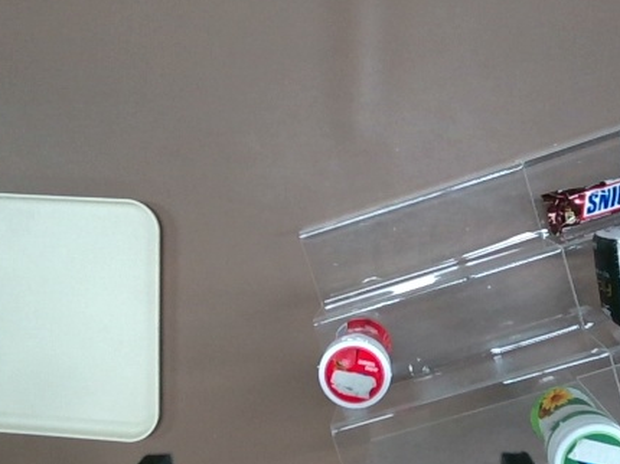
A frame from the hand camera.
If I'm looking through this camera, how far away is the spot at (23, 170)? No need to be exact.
Around 65 cm.
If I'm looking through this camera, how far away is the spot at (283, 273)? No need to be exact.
Around 60 cm.
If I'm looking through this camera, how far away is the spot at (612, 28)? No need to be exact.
Around 53 cm.
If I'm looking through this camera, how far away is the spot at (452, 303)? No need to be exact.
Around 57 cm.
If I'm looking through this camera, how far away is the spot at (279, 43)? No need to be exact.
Around 58 cm.
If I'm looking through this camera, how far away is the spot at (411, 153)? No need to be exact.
Around 56 cm.
